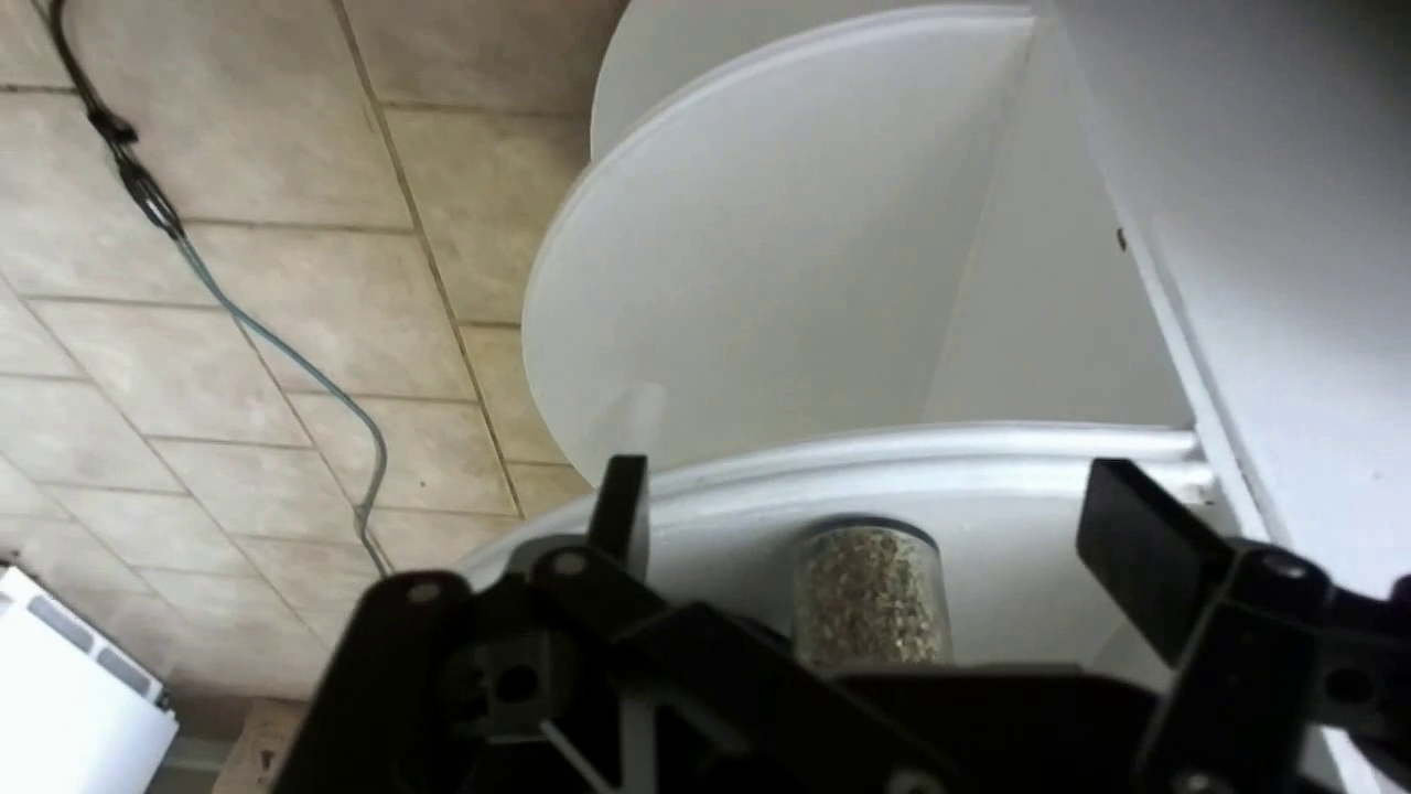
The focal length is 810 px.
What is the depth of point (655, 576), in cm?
27.1
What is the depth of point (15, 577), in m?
1.820
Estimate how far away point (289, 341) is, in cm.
116.3
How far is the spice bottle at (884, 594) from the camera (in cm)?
23.4
